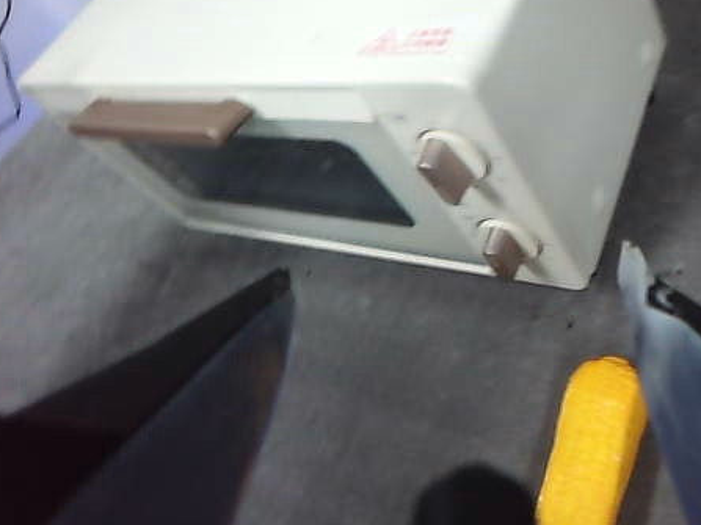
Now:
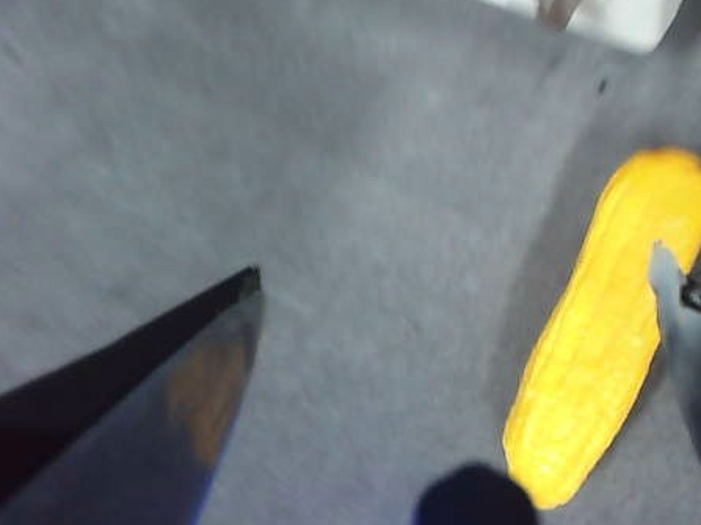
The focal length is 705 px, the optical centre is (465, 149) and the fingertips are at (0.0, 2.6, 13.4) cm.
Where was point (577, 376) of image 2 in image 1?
out of view
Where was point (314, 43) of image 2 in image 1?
[373, 330]
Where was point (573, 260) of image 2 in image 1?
[550, 445]
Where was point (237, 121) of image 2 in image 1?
[323, 396]
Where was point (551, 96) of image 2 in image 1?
[535, 338]
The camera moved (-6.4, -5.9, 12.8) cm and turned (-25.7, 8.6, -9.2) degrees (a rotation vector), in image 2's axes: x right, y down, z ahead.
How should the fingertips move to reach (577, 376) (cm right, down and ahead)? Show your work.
In image 1: out of view, so can't triangulate
Depth by eye ≈ 24.0 cm
Right of the camera = (x - centre x) × depth / focal length = (577 - 465) × 24.0 / 705 = 3.8 cm
Down from the camera = (y - centre y) × depth / focal length = (376 - 149) × 24.0 / 705 = 7.7 cm
Offset = (right, down, depth) - fingertips = (3.8, 7.7, 24.0) - (0.0, 2.6, 13.4) = (3.8, 5.1, 10.6) cm
Would the fingertips close on that exact spot? no
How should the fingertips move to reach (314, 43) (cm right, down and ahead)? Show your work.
In image 1: (373, 330)
Lens distortion: small
Corrected for the turn = (373, 330) rotated by (25.7, -8.6, 9.2) degrees = (259, -17)
Disparity in y = -17 - 43 = -60 px
Pixels from centre = -17 - 149 = -166 px
Depth = (focal length × move down - pixels from centre × move ahead) / disparity = (705 × (-5.9) - (-166) × 12.8) / (-60) = (-4159.5 - (-2124.8)) / (-60) = -2034.7 / (-60) = 33.9 cm
Right of the camera = (x - centre x) × depth / focal length = (314 - 465) × 33.9 / 705 = -7.3 cm
Down from the camera = (y - centre y) × depth / focal length = (43 - 149) × 33.9 / 705 = -5.1 cm
Offset = (right, down, depth) - fingertips = (-7.3, -5.1, 33.9) - (0.0, 2.6, 13.4) = (-7.3, -7.7, 20.5) cm
Would the fingertips close on that exact spot? no
